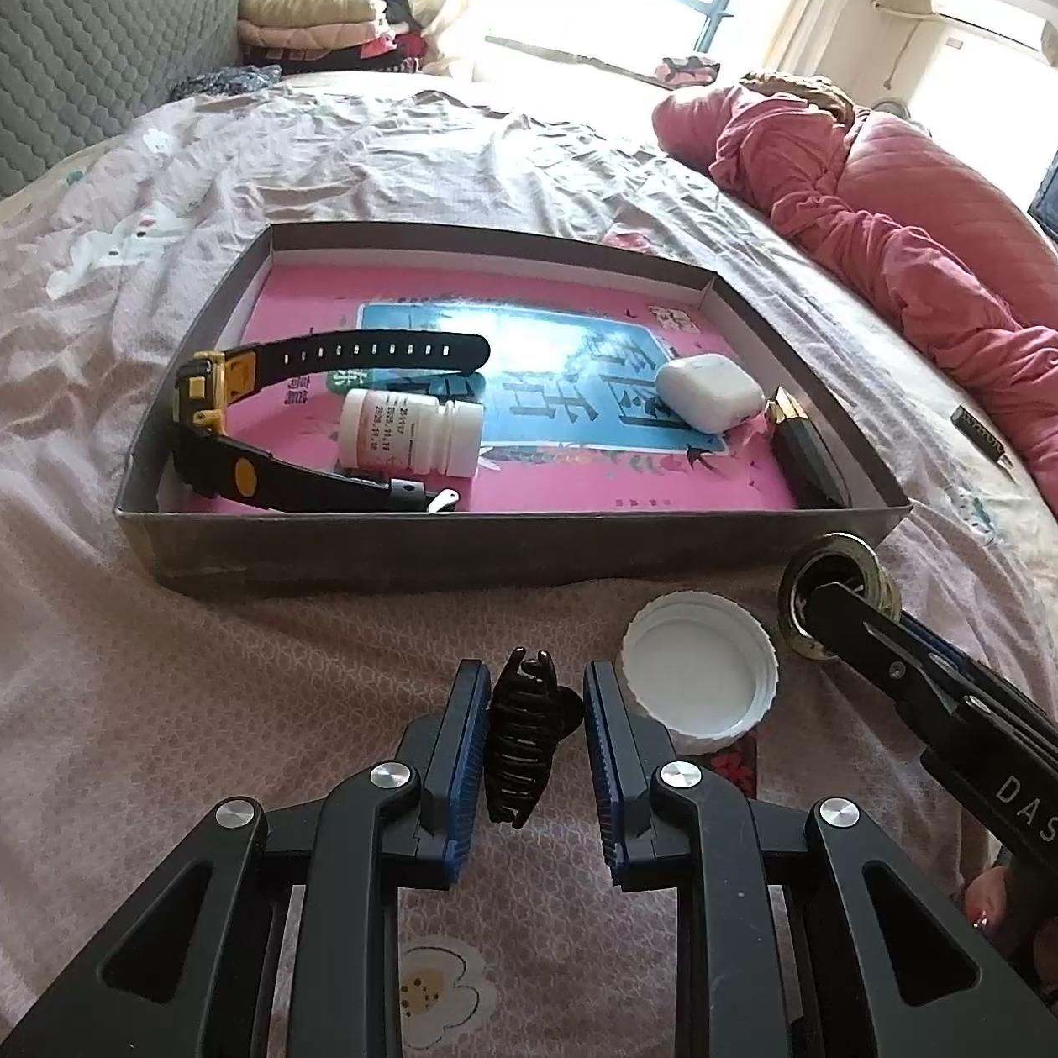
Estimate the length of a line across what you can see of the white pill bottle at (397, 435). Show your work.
Actual span: about 4.6 cm
Edge pixels: (338, 427), (480, 446)
Span in pixels = sqrt((480 - 338)^2 + (446 - 427)^2) = 143 px
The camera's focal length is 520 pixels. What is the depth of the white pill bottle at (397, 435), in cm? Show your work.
Depth = focal length * actual span / span in pixels = 520 * 4.6 / 143 = 16.7 cm
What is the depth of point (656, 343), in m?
0.28
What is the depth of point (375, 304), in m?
0.24
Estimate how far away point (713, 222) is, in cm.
52.3
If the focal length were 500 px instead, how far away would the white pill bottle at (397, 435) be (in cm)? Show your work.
Depth = focal length * actual span / span in pixels = 500 * 4.6 / 143 = 16.1 cm
